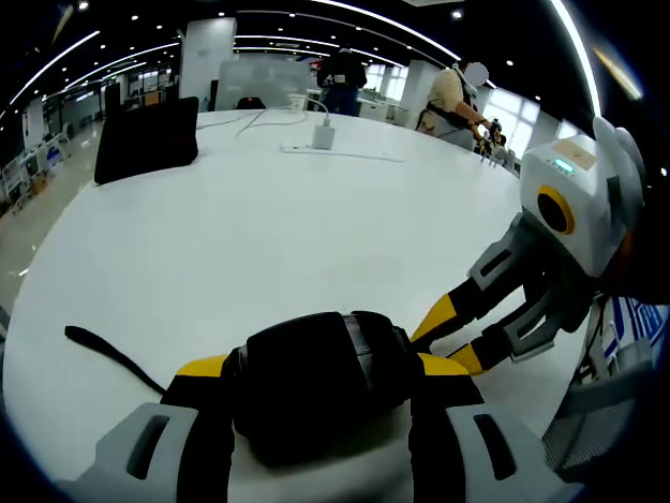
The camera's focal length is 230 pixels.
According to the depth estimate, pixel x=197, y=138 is 43.2 centimetres from the camera.
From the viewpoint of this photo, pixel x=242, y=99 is 79.5 centimetres away.
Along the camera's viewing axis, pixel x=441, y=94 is 109.2 centimetres out.
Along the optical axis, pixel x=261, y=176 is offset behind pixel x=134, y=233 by 13.7 centimetres.
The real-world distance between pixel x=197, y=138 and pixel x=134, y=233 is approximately 36.9 centimetres.
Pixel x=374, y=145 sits 59.1 centimetres from the camera.
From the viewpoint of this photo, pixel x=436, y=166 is 59.0 centimetres away.
